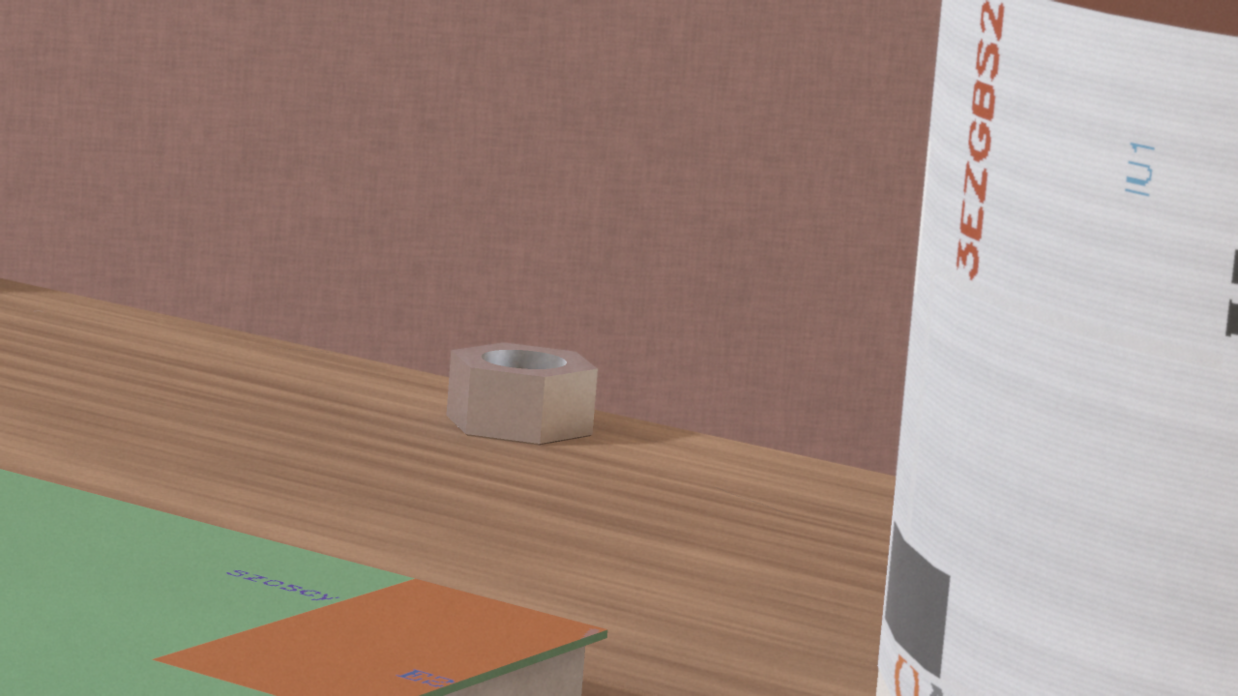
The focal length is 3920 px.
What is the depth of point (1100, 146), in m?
0.291
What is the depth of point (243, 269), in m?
2.742
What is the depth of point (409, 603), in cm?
43.9
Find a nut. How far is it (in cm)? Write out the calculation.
Position in the image: (521, 393)
Edge pixels: (448, 387), (594, 399)
Size in pixels = sqrt((594 - 448)^2 + (399 - 387)^2) = 146 px
Real size: about 2.2 cm
Distance from the camera = focal length * real size / size in pixels = 3920 * 2.2 / 146 = 59.1 cm
